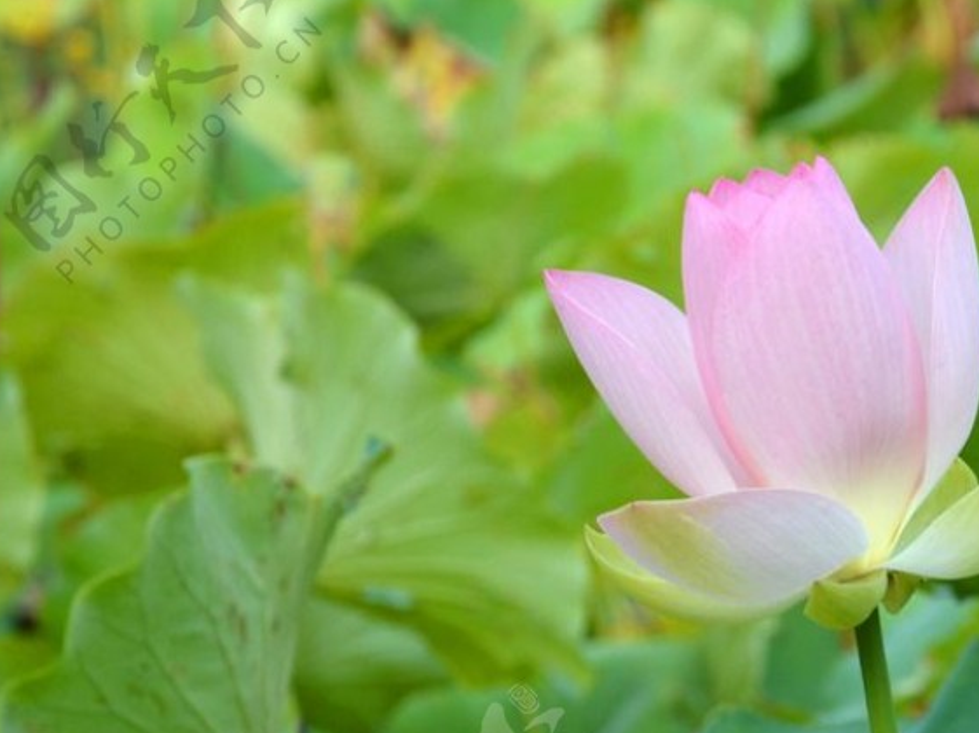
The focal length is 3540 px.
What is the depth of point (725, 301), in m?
1.193
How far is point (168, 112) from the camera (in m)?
1.978
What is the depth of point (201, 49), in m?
2.024
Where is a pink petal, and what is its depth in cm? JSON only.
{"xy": [808, 348], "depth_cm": 118.8}
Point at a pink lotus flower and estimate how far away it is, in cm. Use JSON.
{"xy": [810, 407], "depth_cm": 118.5}
